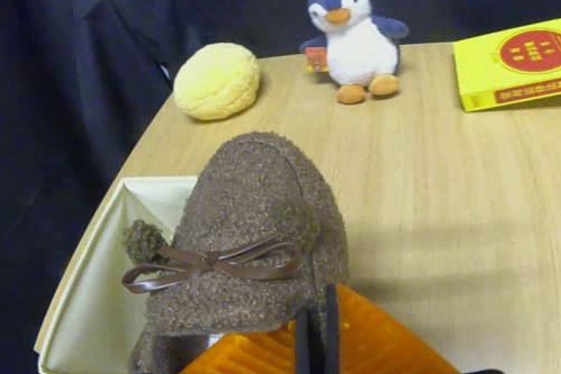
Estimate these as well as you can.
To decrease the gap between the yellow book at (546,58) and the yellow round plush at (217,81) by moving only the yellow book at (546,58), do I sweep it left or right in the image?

Left.

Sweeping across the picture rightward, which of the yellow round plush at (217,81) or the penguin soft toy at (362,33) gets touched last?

The penguin soft toy.

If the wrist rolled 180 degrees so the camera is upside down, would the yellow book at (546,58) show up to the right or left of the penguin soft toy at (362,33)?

Left.

